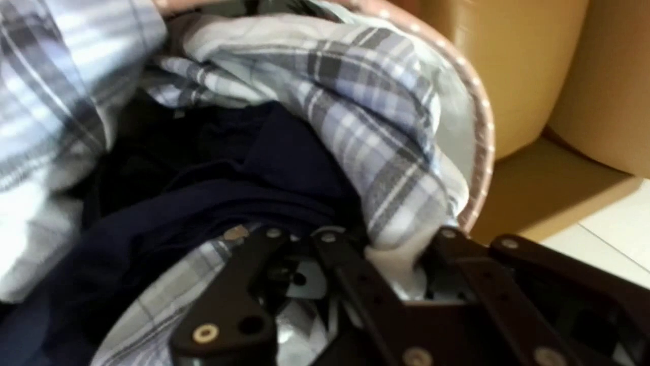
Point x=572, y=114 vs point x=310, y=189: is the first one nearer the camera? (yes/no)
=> no
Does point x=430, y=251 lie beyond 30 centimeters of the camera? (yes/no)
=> no
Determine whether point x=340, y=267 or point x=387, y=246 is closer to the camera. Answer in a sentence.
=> Point x=340, y=267 sits closer.
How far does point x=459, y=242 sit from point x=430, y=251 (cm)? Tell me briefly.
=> 1.1 centimeters
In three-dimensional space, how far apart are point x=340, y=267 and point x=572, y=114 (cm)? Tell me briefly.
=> About 134.5 centimeters.
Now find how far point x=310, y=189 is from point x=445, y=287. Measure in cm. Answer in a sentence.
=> My estimate is 7.0 centimeters.
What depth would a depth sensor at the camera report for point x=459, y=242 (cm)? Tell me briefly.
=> Looks like 12.4 centimeters.
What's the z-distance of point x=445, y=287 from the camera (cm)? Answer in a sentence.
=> Its depth is about 11.6 centimeters.
